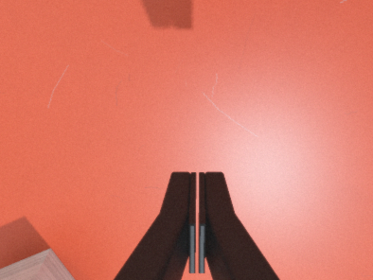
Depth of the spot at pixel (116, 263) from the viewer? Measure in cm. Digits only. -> 26.2
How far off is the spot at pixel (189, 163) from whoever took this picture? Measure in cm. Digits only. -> 23.1
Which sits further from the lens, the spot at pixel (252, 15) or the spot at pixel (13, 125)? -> spot at pixel (13, 125)
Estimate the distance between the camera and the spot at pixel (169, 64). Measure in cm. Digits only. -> 20.9
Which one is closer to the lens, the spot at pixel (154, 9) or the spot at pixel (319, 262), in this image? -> spot at pixel (154, 9)
